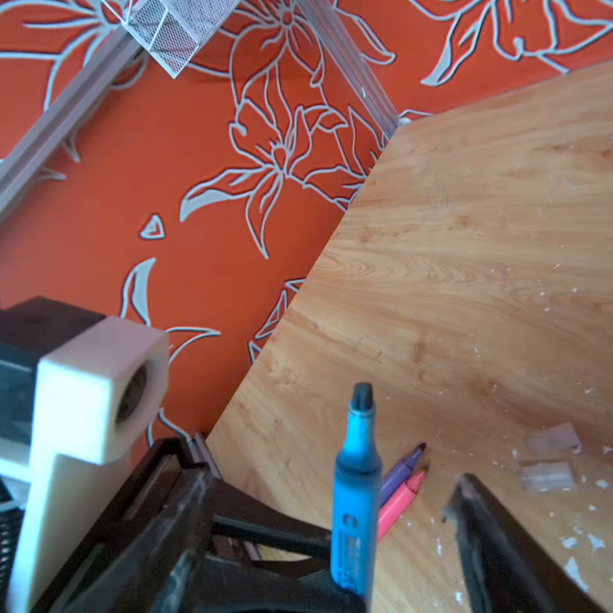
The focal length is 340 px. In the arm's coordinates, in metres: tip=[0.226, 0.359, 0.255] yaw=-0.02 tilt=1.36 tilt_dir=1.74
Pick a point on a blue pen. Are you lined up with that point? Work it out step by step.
Blue pen: pixel (357, 463)
Going straight down, the gripper lands at: (356, 503)
Error right in the picture ~ 0.006 m
Error up in the picture ~ 0.007 m
Picture right, in the arm's axes = (cos(yaw), sin(yaw)) = (cos(-0.02), sin(-0.02)) = (1.000, -0.020)
Picture up, in the arm's axes = (-sin(yaw), cos(yaw)) = (0.020, 1.000)
Move = error right * picture right + error up * picture up = 0.006 * (1.000, -0.020) + 0.007 * (0.020, 1.000) = (0.006, 0.007) m
Target = tip + move = (0.226, 0.359) + (0.006, 0.007) = (0.232, 0.366) m
Distance to move = sqrt(0.006**2 + 0.007**2) = 0.009 m
Lined up (within 0.02 m)? 0.009 < 0.02, so yes
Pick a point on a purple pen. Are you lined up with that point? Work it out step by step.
Purple pen: pixel (401, 471)
Going straight down, the gripper lands at: (356, 503)
Error right in the picture ~ -0.107 m, ignoring height (the point only appears right of the landing spot because of the viewpoint)
Error up in the picture ~ 0.099 m
Picture right, in the arm's axes = (cos(yaw), sin(yaw)) = (cos(-0.02), sin(-0.02)) = (1.000, -0.020)
Picture up, in the arm's axes = (-sin(yaw), cos(yaw)) = (0.020, 1.000)
Move = error right * picture right + error up * picture up = -0.107 * (1.000, -0.020) + 0.099 * (0.020, 1.000) = (-0.105, 0.101) m
Target = tip + move = (0.226, 0.359) + (-0.105, 0.101) = (0.121, 0.460) m
Distance to move = sqrt((-0.105)**2 + 0.101**2) = 0.146 m
Lined up (within 0.02 m)? 0.146 >= 0.02, so no
